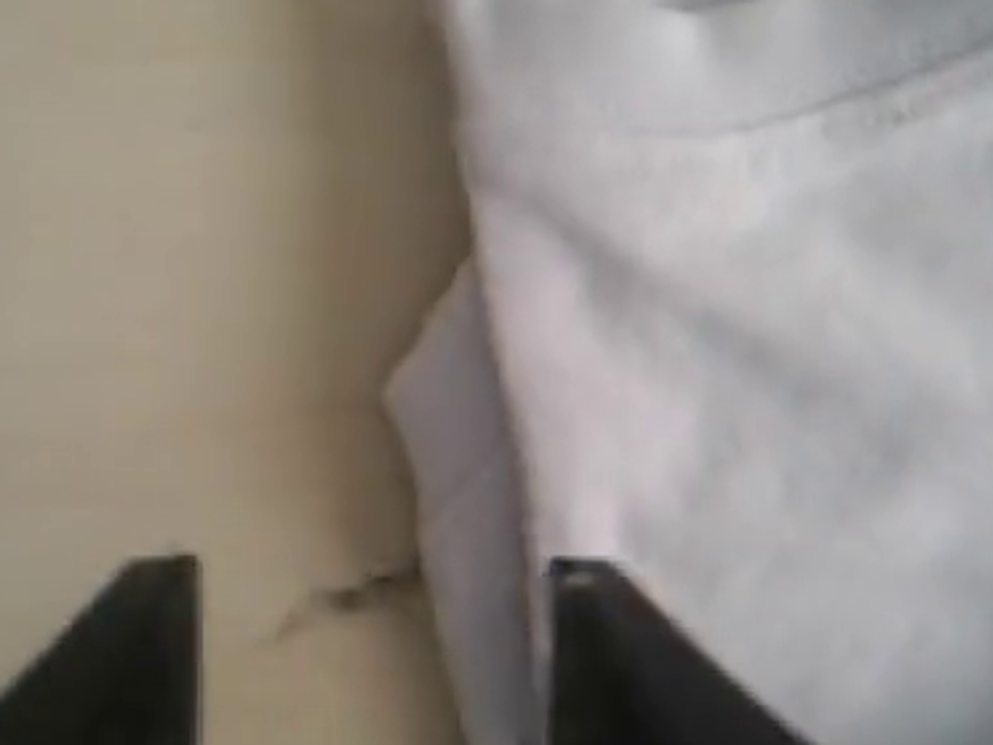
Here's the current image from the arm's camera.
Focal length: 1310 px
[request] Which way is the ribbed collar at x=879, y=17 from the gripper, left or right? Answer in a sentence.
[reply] To grasp the ribbed collar at x=879, y=17, the jaws have to slide right.
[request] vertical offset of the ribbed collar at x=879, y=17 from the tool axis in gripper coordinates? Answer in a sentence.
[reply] In the tool frame, the vertical correction needed to align with the ribbed collar at x=879, y=17 is 0.044 m up.
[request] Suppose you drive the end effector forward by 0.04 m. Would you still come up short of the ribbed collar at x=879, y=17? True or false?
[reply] true
